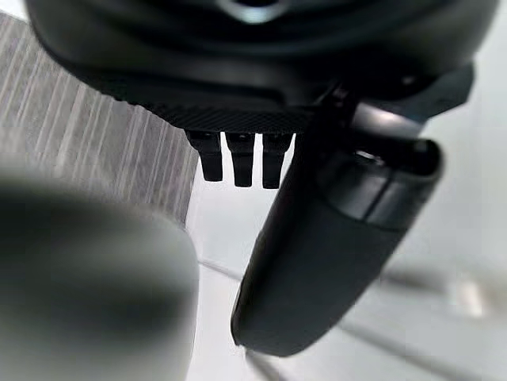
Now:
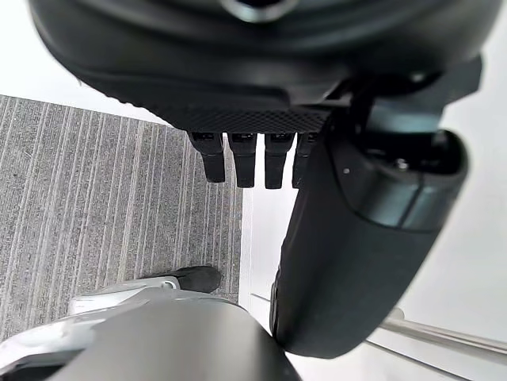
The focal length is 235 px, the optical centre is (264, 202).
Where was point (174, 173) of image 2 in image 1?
[125, 115]
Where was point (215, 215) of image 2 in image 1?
[164, 169]
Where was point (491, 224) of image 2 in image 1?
hidden
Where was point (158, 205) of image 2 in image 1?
[99, 146]
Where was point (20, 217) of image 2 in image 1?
out of view
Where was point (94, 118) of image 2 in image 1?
hidden
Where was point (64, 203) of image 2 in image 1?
out of view
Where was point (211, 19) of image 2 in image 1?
on the gripper
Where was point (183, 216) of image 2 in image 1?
[128, 163]
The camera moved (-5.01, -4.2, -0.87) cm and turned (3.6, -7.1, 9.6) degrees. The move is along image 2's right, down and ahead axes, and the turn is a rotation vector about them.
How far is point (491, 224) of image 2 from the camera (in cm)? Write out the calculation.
Same point in image 1: hidden, so can't triangulate
Depth ≈ 12.5 cm
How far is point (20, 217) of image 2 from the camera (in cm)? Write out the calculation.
Same point in image 1: out of view, so can't triangulate
Depth ≈ 49.2 cm
